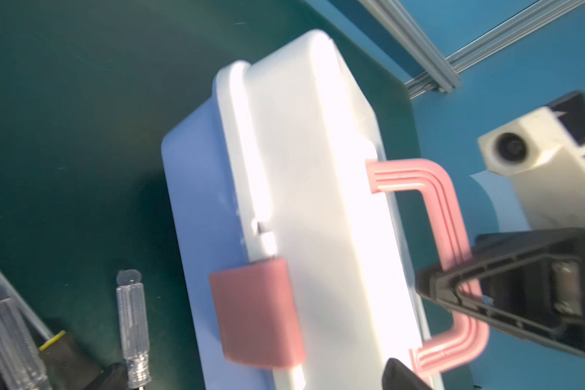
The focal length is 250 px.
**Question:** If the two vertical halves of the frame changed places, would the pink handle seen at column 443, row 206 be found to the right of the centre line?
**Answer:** no

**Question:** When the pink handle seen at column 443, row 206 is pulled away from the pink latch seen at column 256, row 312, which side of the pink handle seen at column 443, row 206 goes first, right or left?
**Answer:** right

